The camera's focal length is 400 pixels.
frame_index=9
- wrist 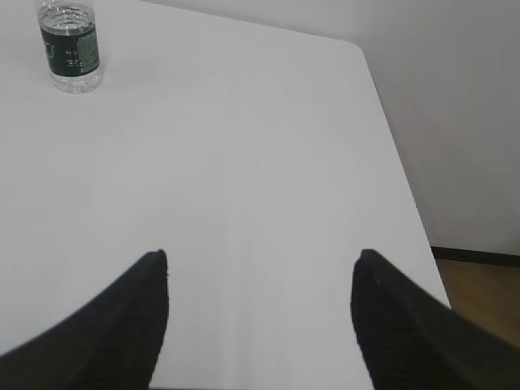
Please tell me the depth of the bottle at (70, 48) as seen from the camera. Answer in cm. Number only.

45.7

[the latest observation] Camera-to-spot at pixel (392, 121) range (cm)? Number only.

87.0

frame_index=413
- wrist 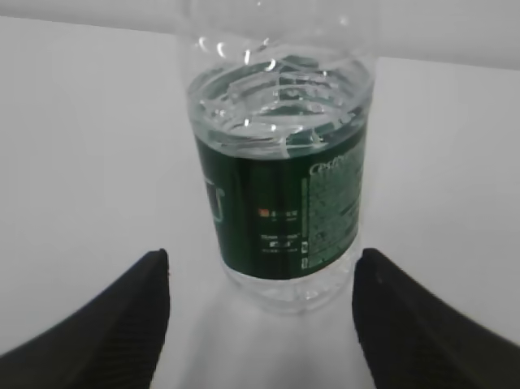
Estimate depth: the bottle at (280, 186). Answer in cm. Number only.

12.1

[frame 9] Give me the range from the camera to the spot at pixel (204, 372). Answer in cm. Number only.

31.3

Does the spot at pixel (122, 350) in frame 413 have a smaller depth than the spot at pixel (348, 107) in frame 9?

Yes.

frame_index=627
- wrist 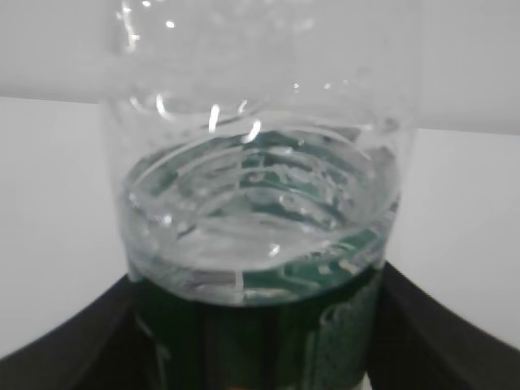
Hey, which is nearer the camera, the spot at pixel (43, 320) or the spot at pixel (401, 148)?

spot at pixel (43, 320)

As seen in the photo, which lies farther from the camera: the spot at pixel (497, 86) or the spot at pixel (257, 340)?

spot at pixel (497, 86)

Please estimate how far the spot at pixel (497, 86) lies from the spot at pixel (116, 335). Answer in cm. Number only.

31.3

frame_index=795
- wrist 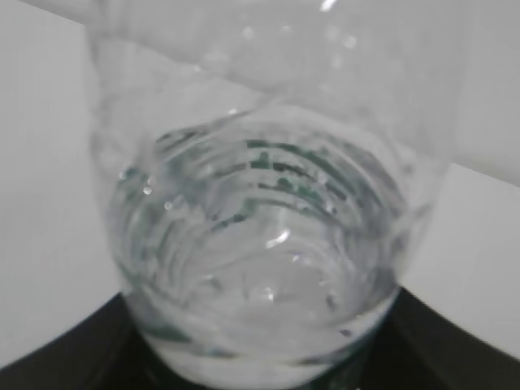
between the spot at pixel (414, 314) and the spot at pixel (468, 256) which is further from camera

spot at pixel (468, 256)

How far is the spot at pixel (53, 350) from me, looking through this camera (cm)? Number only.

6.9

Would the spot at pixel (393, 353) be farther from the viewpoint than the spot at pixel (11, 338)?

No.

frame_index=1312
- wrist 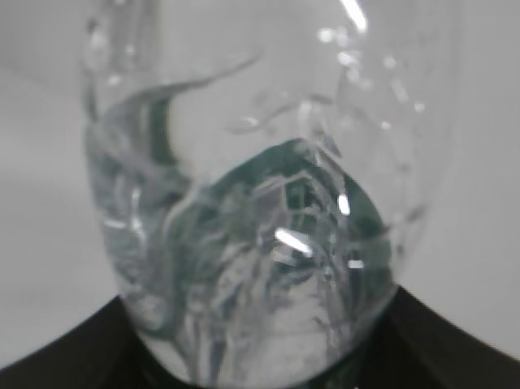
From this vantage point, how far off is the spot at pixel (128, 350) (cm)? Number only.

7.0

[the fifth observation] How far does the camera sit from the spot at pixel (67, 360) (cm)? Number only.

6.5

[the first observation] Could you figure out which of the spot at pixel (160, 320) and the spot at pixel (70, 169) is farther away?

spot at pixel (70, 169)

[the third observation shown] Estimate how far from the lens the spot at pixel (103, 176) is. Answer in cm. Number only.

27.5

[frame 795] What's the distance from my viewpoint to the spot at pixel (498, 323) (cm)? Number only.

25.3

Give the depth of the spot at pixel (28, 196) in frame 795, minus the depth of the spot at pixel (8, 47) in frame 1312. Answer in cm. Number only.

6.7

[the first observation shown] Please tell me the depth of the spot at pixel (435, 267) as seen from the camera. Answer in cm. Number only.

43.4

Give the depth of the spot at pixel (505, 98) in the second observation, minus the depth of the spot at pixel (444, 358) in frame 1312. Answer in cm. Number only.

22.1

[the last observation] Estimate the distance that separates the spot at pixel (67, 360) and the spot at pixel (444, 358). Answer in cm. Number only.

6.2

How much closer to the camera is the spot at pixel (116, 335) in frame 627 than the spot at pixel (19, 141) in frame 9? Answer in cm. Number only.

35.4

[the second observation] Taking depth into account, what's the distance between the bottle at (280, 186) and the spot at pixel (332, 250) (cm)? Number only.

4.0

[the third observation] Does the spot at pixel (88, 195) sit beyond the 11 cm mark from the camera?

Yes.

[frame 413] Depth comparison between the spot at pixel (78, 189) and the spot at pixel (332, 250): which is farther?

spot at pixel (78, 189)

